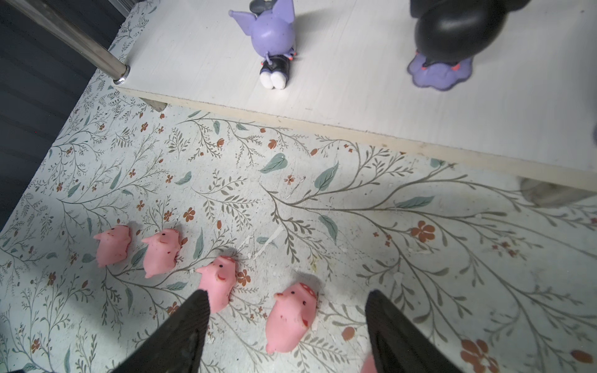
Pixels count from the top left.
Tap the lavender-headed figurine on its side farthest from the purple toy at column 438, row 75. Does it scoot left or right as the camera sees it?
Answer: right
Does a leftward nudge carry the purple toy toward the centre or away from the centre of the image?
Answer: toward the centre
